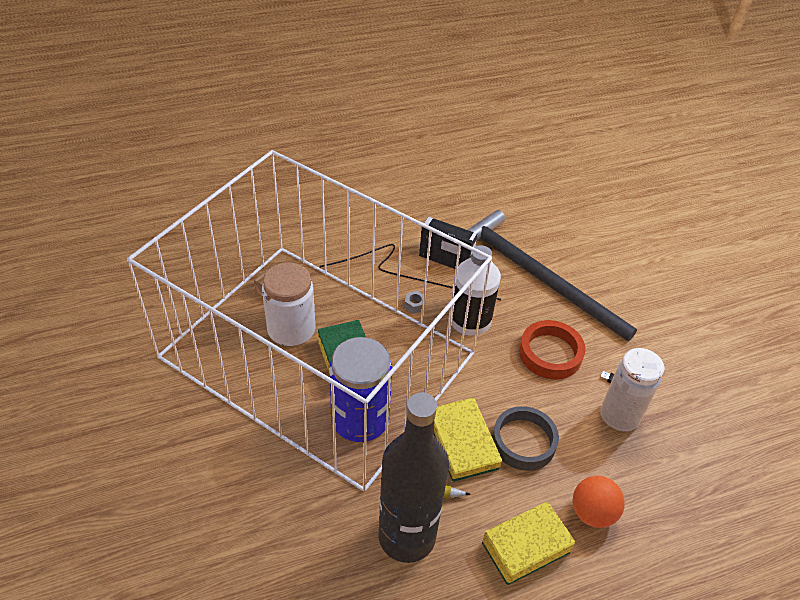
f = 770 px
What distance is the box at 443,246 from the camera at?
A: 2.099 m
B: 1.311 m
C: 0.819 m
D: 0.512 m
B
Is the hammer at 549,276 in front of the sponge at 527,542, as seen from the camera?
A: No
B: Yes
A
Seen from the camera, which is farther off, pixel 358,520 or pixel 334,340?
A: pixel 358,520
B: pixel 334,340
B
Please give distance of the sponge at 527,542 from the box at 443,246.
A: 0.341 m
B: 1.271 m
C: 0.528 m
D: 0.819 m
C
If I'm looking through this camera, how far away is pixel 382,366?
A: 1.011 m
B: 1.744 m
A
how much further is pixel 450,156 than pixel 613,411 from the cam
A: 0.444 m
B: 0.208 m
A
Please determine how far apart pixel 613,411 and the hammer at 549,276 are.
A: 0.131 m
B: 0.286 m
B
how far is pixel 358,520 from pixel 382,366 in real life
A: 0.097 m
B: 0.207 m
B
